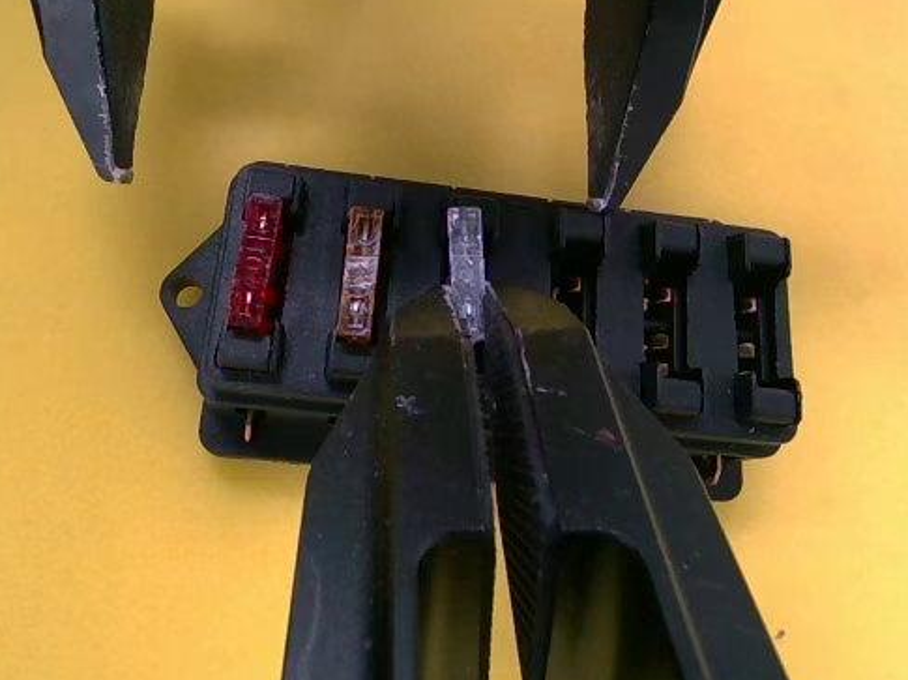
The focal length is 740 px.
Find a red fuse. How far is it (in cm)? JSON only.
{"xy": [261, 263], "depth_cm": 11.2}
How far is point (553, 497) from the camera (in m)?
0.060
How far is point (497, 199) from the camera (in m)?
0.124
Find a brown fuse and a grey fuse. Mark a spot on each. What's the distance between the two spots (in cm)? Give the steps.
Brown fuse: pixel (362, 270), depth ≈ 11.4 cm
Grey fuse: pixel (463, 238), depth ≈ 11.1 cm
Offset across the image ≈ 1.6 cm
Depth offset = 11.4 - 11.1 = 0.3 cm
Distance = √(offset across the image² + depth offset²) = √(1.6² + 0.3²) = 1.6 cm
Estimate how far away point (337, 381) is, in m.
0.111
